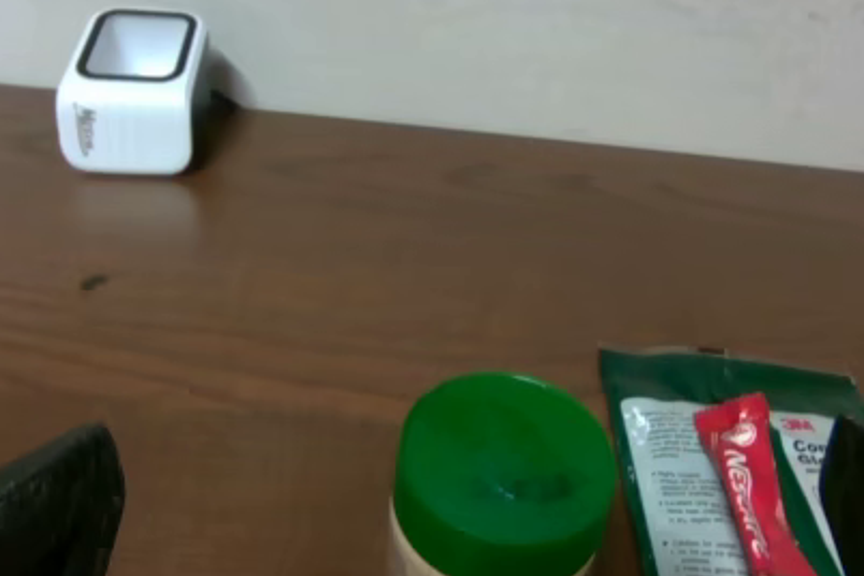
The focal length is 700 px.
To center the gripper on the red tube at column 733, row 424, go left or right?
I'm going with right.
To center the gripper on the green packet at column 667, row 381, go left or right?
I'm going with right.
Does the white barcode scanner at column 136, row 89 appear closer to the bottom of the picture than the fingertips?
No.
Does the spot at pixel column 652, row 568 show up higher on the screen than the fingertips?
No.
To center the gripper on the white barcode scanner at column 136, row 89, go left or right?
I'm going with left.
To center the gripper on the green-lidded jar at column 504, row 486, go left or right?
I'm going with right.
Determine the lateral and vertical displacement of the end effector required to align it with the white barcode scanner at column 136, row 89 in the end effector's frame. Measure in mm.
Move the gripper 218 mm left and 38 mm down.
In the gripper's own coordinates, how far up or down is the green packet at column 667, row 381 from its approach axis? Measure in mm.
The gripper's vertical error to the green packet at column 667, row 381, expressed in its own frame, is 148 mm down.
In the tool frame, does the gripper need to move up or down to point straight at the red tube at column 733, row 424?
In the gripper's own frame, pointing straight at the red tube at column 733, row 424 requires the gripper to move down.
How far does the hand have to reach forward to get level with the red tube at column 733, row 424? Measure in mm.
About 169 mm.
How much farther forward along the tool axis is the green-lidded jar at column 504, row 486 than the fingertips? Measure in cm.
About 7.7 cm, forward only.
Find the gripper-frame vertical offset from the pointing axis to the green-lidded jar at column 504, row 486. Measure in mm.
The up/down move of the end effector in its own frame that lines it up with the green-lidded jar at column 504, row 486 is 78 mm down.
